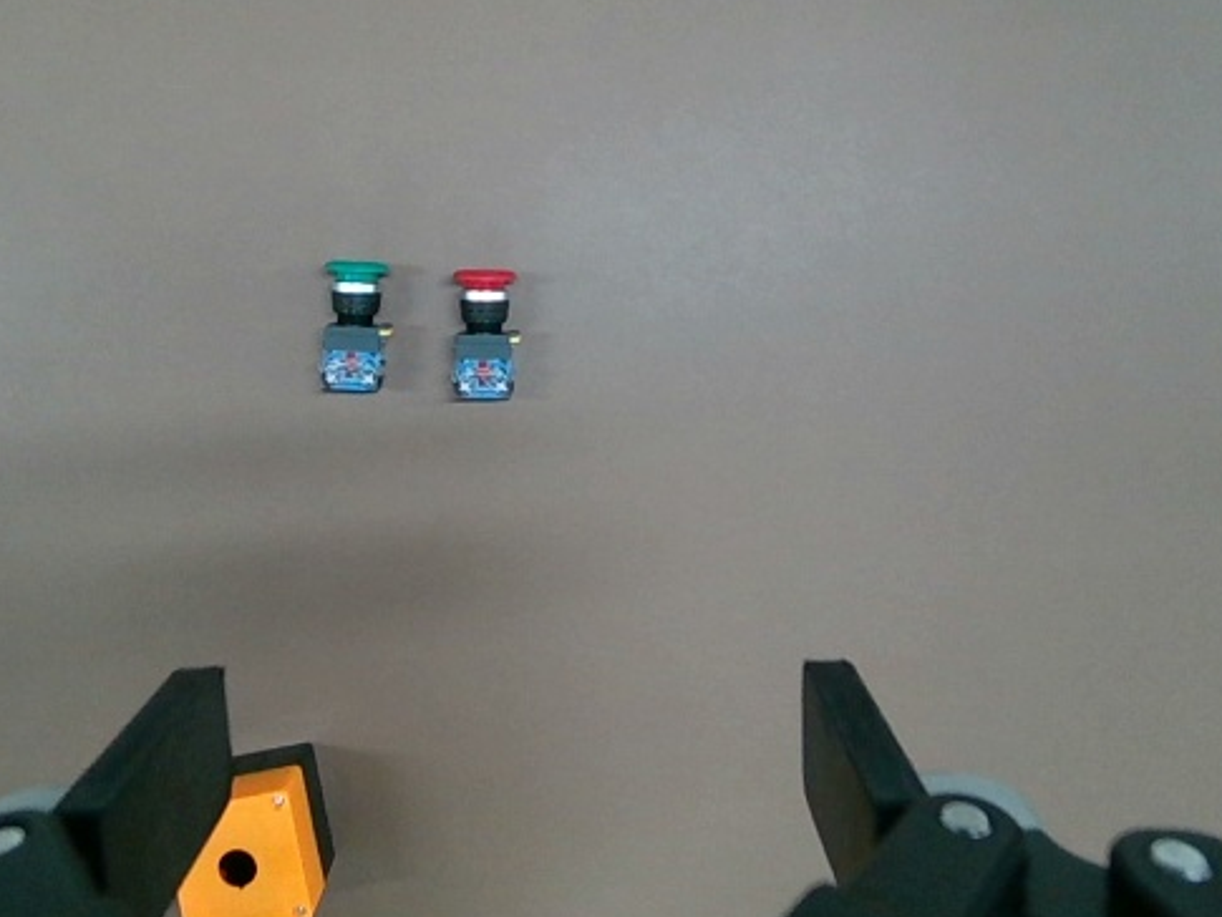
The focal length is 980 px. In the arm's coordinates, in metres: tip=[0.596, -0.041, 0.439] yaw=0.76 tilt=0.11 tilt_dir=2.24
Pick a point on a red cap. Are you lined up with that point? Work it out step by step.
Red cap: pixel (477, 278)
Spot straight below the gripper: (550, 418)
Gap right in the image: about -0.041 m
Gap up in the image: about 0.087 m
Image right, in the arm's axes = (cos(yaw), sin(yaw)) = (cos(0.76), sin(0.76)) = (0.725, 0.689)
Image up, in the arm's axes = (-sin(yaw), cos(yaw)) = (-0.689, 0.725)
Move = gap right * image right + gap up * image up = -0.041 * (0.725, 0.689) + 0.087 * (-0.689, 0.725) = (-0.090, 0.035) m
Target = tip + move = (0.596, -0.041) + (-0.090, 0.035) = (0.506, -0.006) m
Length of the move = sqrt((-0.090)^2 + 0.035^2) = 0.097 m
Lined up (within 0.02 m)? 0.097 >= 0.02, so no
